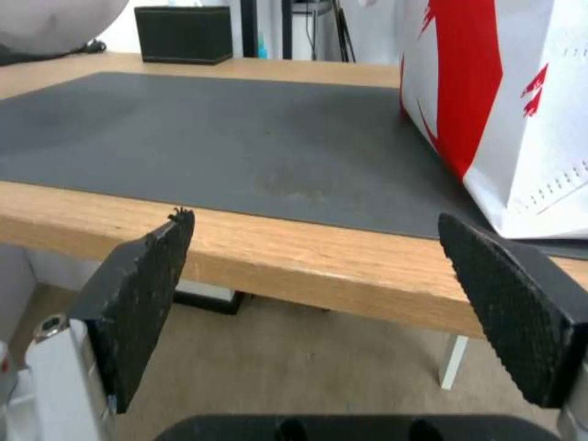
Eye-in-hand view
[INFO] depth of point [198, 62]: 74.6 cm
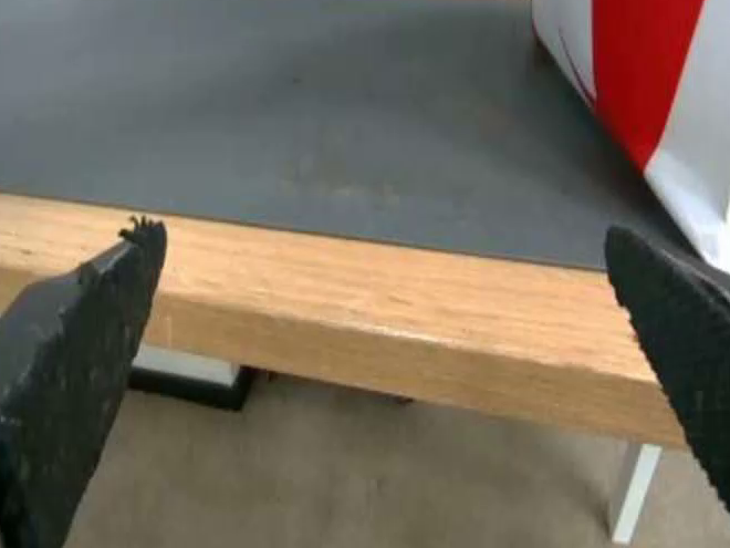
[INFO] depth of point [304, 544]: 102.6 cm
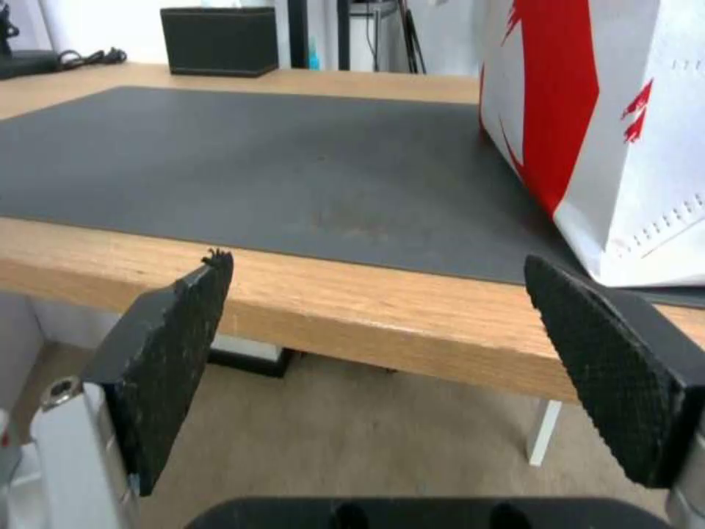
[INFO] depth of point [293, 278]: 24.8 cm
